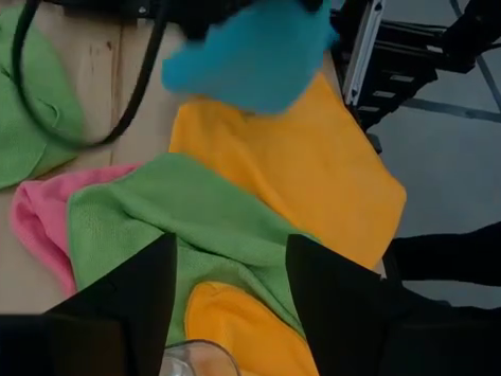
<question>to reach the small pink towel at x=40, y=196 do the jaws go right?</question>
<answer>No.</answer>
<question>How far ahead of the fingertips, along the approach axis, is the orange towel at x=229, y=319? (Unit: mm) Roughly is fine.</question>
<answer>The orange towel at x=229, y=319: 172 mm.</answer>
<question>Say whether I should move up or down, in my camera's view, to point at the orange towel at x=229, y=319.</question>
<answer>Down, as the camera sees it.</answer>
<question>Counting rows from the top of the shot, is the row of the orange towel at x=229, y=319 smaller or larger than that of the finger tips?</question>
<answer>The row number is larger for the orange towel at x=229, y=319.</answer>
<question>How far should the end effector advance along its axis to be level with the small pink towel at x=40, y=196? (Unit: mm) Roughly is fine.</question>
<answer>193 mm along the approach axis.</answer>
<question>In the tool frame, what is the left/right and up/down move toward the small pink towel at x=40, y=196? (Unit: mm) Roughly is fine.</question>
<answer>You'd move 162 mm left and 53 mm down.</answer>
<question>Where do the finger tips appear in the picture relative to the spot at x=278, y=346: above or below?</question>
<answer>In the picture, the finger tips are above the spot at x=278, y=346.</answer>
